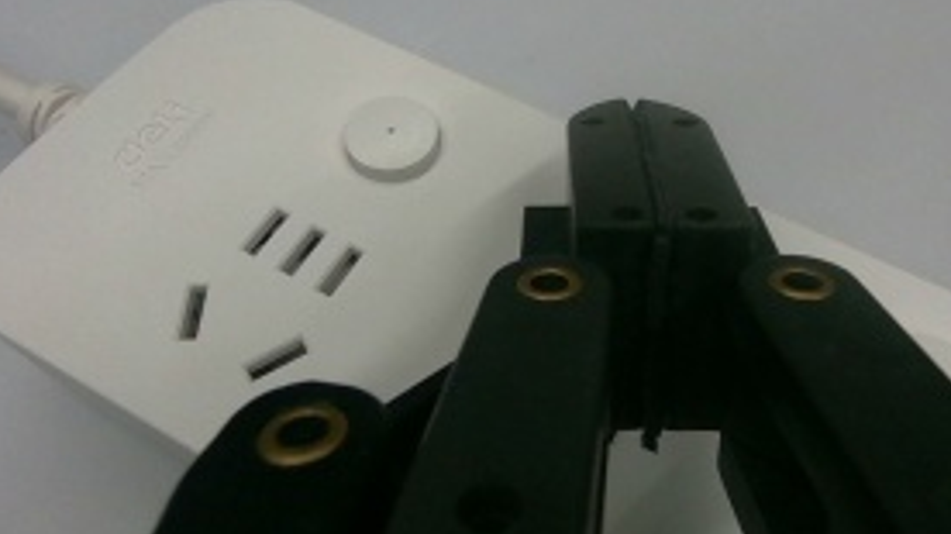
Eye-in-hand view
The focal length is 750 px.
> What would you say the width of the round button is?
14 mm
